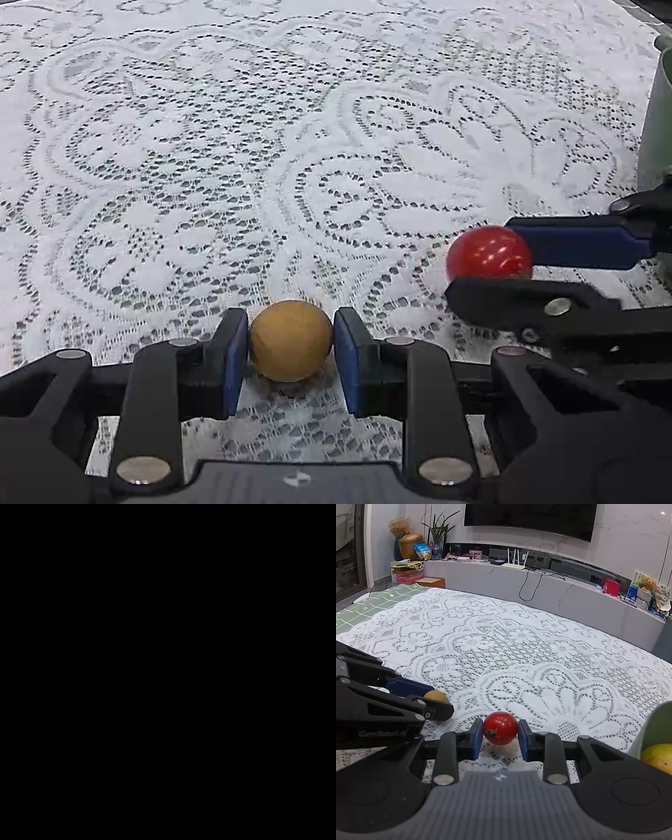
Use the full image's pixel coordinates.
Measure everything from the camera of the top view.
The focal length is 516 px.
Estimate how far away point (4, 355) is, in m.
0.15
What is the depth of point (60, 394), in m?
0.08
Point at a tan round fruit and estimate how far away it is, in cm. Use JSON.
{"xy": [291, 340], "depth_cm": 14.4}
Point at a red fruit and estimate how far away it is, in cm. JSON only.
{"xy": [488, 250], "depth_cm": 16.3}
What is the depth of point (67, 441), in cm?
7.0
